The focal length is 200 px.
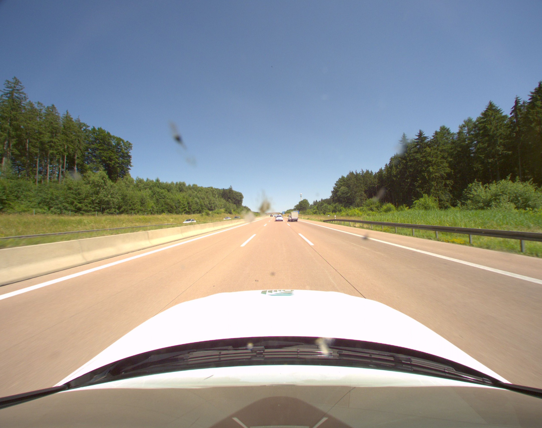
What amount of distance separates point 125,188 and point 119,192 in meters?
19.9

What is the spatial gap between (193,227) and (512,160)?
68531 millimetres

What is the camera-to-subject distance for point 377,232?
15.4 m

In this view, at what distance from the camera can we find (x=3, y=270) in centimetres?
480

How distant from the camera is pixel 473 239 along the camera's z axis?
377 inches

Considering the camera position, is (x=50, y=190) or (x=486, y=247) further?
(x=50, y=190)

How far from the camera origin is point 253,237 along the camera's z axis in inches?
522

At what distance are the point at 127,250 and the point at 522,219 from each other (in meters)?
19.5

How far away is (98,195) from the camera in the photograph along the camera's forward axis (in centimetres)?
4296

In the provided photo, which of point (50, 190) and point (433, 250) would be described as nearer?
point (433, 250)

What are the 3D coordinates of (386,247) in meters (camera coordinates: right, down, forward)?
(4.86, 1.48, 8.82)

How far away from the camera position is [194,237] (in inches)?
543

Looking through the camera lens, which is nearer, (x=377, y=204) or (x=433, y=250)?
(x=433, y=250)

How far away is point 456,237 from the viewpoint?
35.8 feet

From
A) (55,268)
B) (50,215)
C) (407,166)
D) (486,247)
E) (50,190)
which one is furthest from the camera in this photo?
(407,166)

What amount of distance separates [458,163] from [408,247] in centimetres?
7224

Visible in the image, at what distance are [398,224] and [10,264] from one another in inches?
738

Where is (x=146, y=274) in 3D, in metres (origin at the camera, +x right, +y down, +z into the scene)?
(-3.36, 1.59, 5.33)

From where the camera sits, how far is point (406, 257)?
22.0ft

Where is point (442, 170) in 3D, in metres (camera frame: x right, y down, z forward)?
(43.29, -10.79, 52.39)

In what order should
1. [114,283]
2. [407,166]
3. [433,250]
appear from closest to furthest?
[114,283] < [433,250] < [407,166]

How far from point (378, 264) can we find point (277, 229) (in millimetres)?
14514

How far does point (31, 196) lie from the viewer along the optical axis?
34939 millimetres
